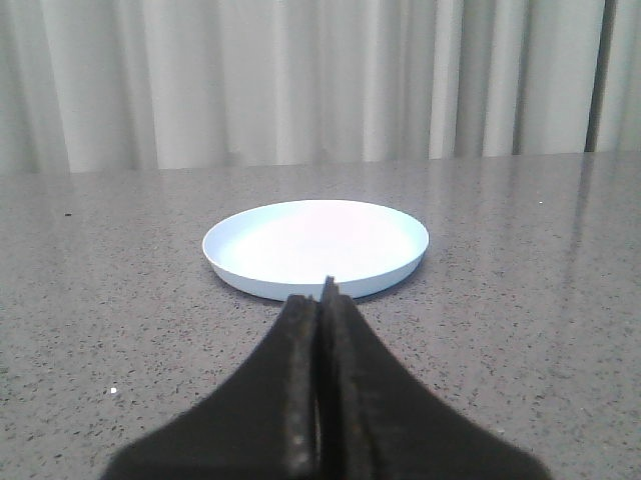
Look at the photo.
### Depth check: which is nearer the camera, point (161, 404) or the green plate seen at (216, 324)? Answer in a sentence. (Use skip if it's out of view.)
skip

### Depth estimate for point (564, 29), please. Answer in a sentence.
That's 73.4 cm.

### Locate the plate with one point. (Use skip if it's out of view.)
(316, 246)

